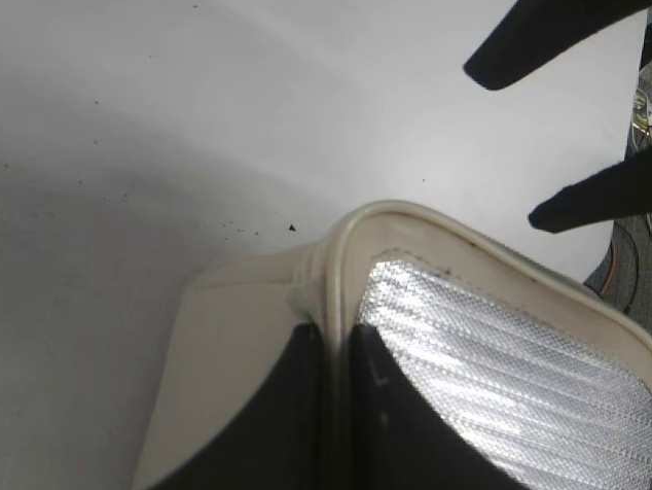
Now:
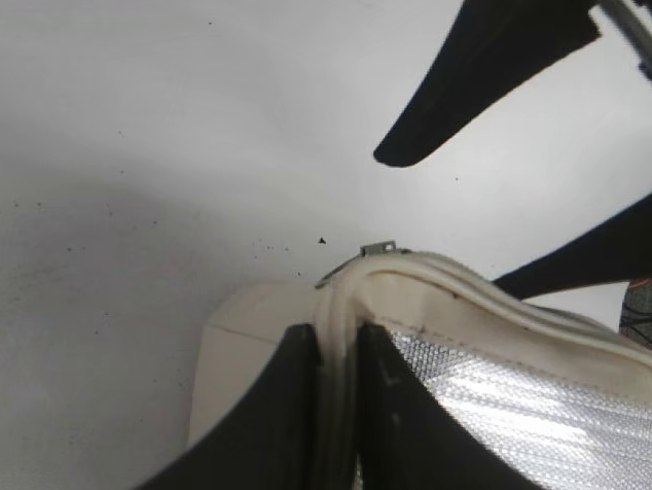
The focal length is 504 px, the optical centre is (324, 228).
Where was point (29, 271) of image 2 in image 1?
[0, 234]
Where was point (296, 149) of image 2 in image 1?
[272, 139]
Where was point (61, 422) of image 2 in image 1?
[22, 386]
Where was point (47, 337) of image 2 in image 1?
[14, 300]
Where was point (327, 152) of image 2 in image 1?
[301, 145]
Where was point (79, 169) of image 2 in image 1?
[58, 138]
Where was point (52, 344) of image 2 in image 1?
[19, 308]
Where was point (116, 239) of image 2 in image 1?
[91, 209]
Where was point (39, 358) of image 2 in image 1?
[4, 321]
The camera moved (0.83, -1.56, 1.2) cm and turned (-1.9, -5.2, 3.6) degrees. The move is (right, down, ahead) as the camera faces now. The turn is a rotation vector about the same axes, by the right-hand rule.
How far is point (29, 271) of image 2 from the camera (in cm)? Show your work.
Same point in image 1: (0, 234)
Lens distortion: small
Corrected for the turn = (0, 234) rotated by (1.9, 5.2, -3.6) degrees = (62, 235)
Shift in y = 235 - 271 = -36 px
Pixels from centre = 235 - 228 = 7 px
Depth = (focal length * move down - pixels from centre * move ahead) / shift = (504 * (-1.56) - 7 * 1.2) / (-36) = (-786.24 - 8.4) / (-36) = -794.64 / (-36) = 22.1 cm
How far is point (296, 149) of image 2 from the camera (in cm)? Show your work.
Same point in image 1: (272, 139)
Lens distortion: small
Corrected for the turn = (272, 139) rotated by (1.9, 5.2, -3.6) degrees = (312, 124)
Shift in y = 124 - 149 = -25 px
Pixels from centre = 124 - 228 = -104 px
Depth = (focal length * move down - pixels from centre * move ahead) / shift = (504 * (-1.56) - (-104) * 1.2) / (-25) = (-786.24 - (-124.8)) / (-25) = -661.44 / (-25) = 26.5 cm
